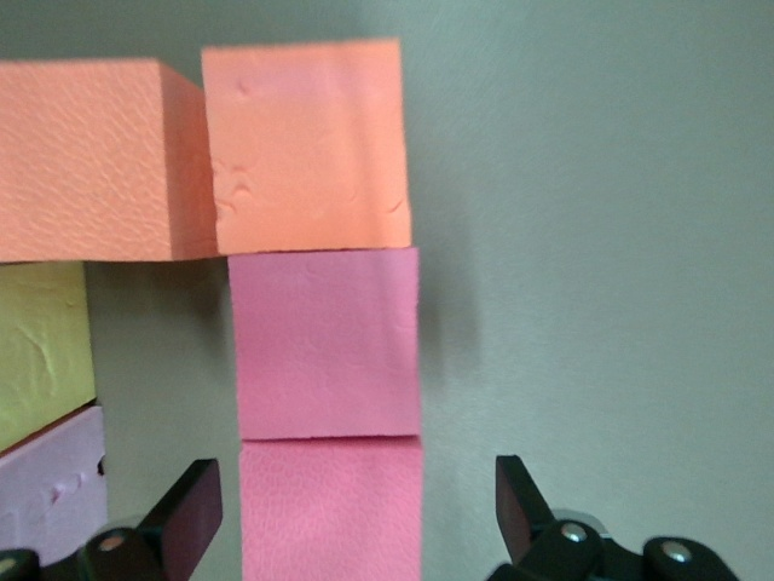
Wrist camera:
### If this photo were flipped top-to-bottom, on which side would the yellow block at pixel (46, 372) appear, left or right?
left

### Cropping steadily from the right border, which object starts losing pixels first: the yellow block at pixel (46, 372) or the pink block at pixel (323, 320)?
the pink block

